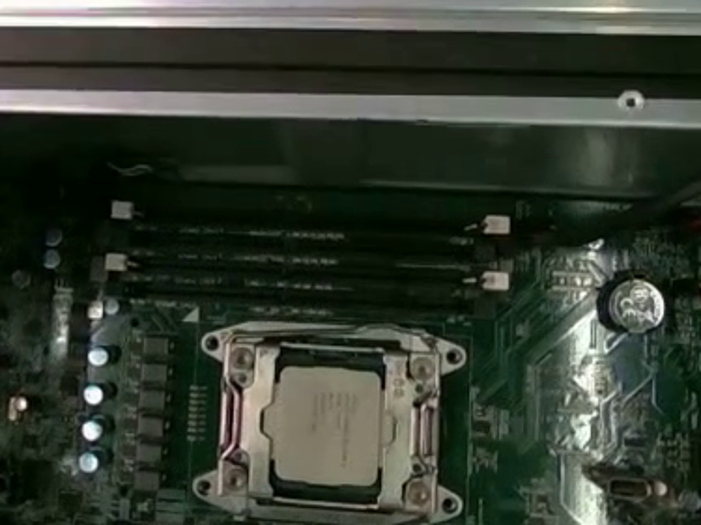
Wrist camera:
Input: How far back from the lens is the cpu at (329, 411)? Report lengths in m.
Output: About 0.285 meters
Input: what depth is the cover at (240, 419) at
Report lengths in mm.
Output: About 287 millimeters
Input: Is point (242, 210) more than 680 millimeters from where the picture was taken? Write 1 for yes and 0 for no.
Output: 0
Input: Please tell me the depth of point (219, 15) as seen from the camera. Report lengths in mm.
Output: About 328 millimeters
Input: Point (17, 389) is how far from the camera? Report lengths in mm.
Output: About 291 millimeters
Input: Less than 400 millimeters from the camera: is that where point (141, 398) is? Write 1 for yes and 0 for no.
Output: 1
